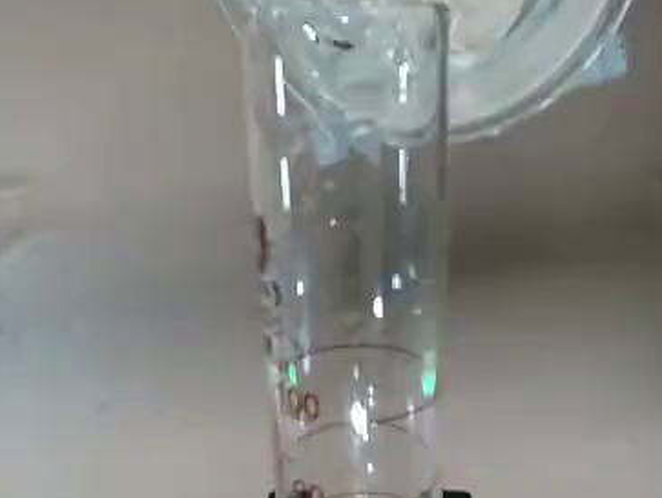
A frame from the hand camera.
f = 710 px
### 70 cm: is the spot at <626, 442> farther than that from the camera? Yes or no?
no

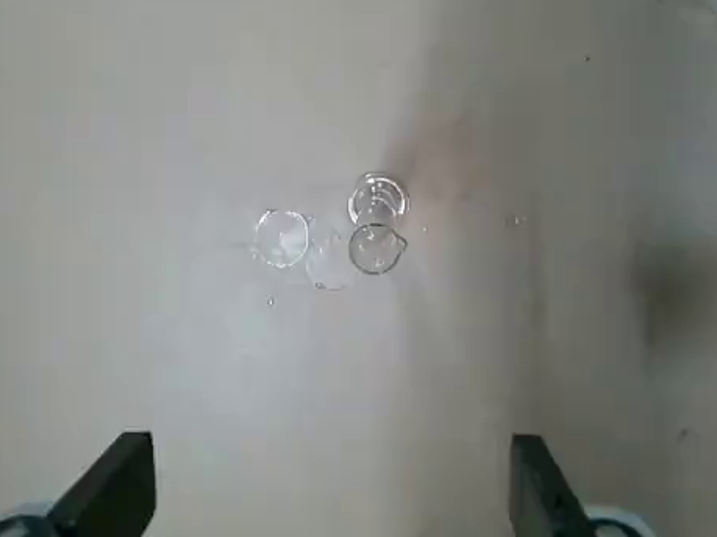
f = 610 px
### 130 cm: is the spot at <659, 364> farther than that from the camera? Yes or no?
no

